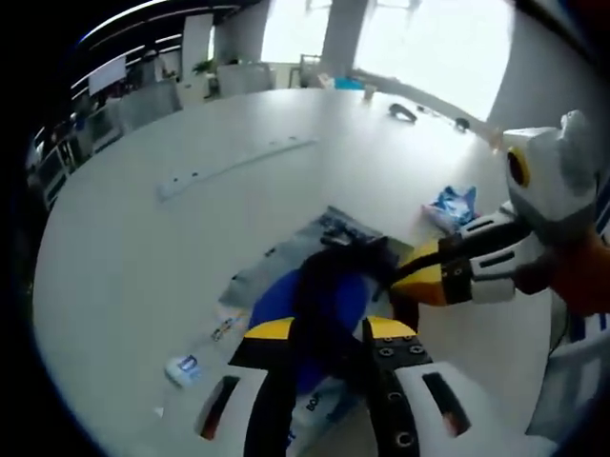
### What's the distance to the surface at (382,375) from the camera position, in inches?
2.4 inches

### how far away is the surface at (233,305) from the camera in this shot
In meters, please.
0.139 meters

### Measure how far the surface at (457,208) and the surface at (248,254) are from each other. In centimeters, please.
31.1 centimeters

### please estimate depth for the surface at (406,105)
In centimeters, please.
107.6 centimeters

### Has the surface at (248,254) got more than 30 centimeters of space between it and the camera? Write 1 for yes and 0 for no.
0

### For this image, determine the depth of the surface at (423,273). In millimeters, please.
136 millimeters

